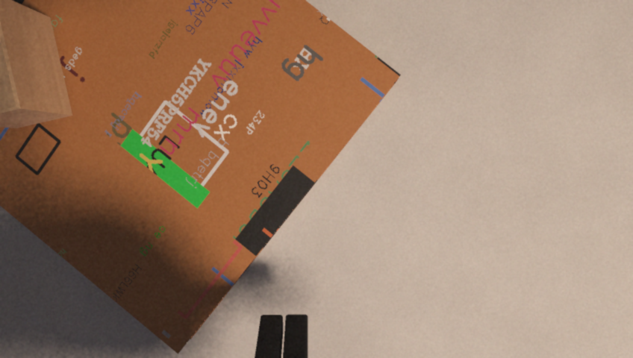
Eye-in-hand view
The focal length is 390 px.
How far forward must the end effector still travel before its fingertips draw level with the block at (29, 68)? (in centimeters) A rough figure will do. 4 cm.
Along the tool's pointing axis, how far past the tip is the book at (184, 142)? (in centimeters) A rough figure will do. 5 cm.
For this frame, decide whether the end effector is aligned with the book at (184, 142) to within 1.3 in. Nope.
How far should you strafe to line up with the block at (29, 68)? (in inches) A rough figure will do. Left by 4 in.
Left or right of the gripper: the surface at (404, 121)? Right.
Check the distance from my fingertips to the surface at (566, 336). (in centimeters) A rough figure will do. 12 cm.
